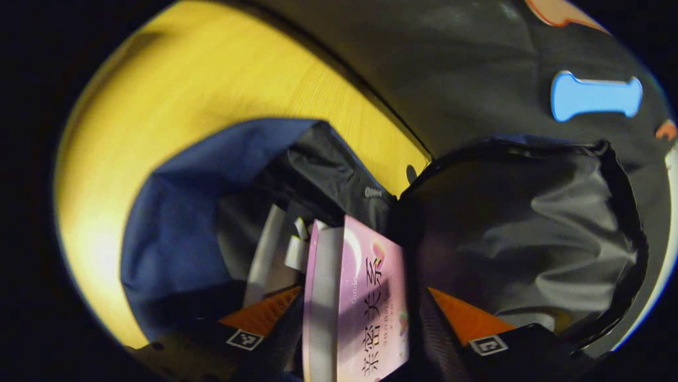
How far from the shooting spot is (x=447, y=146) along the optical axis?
0.445 metres

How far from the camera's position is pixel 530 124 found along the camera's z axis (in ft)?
0.911

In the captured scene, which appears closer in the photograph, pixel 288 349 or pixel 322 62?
pixel 288 349

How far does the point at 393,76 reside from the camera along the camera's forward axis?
28.5 centimetres

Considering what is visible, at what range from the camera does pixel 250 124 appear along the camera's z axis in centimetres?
11.5

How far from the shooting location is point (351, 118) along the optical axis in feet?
1.033

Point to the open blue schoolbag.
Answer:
(178,237)

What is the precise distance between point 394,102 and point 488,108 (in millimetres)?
175

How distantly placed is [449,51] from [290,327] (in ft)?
1.195

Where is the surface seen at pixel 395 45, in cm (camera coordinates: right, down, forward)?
(6.5, -22.9, 22.0)

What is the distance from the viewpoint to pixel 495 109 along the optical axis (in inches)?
11.05

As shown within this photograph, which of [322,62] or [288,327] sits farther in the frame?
[322,62]

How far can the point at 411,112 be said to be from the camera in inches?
14.25

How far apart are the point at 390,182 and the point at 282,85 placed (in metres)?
0.256

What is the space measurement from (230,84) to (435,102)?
321 mm

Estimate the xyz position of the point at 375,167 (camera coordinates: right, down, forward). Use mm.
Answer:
(60, -45, 347)

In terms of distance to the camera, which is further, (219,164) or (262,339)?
(219,164)

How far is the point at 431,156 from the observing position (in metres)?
0.524
